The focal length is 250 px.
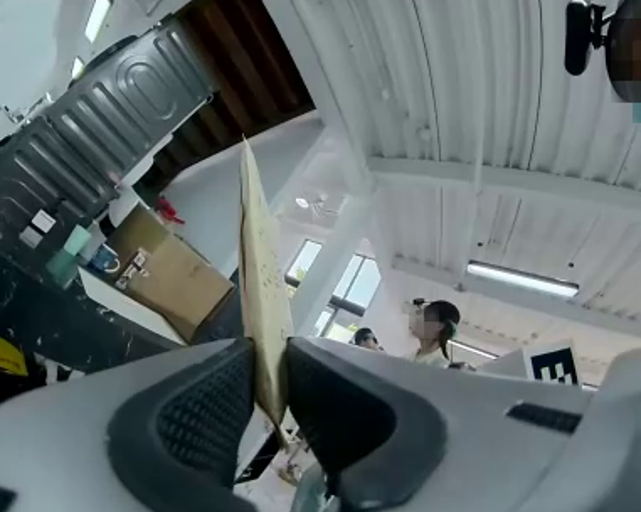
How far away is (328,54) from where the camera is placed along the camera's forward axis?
1.435 m

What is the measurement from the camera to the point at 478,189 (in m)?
1.845

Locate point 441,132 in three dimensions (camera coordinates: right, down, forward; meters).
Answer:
(0.996, -0.938, 1.832)

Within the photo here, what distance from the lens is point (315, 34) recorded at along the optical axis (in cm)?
128.2

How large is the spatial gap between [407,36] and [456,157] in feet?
3.460

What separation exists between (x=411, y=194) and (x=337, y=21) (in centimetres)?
177.4

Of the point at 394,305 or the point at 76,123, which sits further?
the point at 394,305

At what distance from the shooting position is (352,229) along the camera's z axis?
7.905 feet

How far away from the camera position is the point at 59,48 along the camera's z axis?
5.555 ft

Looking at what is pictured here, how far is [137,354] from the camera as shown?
1.703 ft

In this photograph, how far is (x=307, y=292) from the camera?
2.208 metres

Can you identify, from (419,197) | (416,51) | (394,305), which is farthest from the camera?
(394,305)

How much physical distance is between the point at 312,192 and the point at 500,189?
211.9cm

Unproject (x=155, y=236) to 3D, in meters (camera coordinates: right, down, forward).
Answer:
(-0.723, -0.069, 0.969)

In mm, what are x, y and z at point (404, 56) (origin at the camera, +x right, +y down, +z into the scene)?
(633, -1307, 1407)

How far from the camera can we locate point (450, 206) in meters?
2.488

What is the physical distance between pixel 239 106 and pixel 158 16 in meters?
1.225

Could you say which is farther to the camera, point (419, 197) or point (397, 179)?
point (419, 197)

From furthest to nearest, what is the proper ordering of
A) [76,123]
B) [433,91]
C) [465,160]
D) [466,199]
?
[466,199] → [465,160] → [433,91] → [76,123]

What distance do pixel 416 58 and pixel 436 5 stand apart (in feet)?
1.244

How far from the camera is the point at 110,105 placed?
2.432 ft

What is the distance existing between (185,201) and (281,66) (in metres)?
1.512
